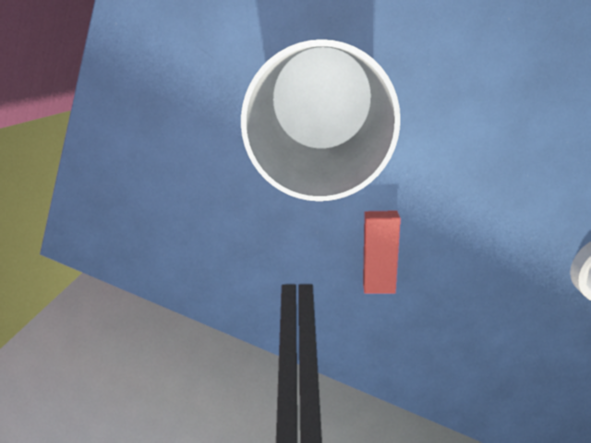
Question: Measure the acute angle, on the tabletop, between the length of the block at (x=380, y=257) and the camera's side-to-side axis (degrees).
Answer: Around 87 deg

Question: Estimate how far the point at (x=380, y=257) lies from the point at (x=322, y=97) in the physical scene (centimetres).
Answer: Around 19.1 cm

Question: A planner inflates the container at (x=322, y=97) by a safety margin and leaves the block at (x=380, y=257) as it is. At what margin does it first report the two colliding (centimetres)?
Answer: Around 8.3 cm

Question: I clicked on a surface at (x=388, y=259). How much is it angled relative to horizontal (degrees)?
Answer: Around 0 deg

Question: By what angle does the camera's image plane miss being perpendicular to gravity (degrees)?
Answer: Around 25 deg

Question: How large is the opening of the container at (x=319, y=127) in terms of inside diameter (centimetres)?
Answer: Around 10.2 cm

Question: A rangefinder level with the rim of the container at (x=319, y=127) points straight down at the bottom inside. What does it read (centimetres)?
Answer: Around 14.1 cm

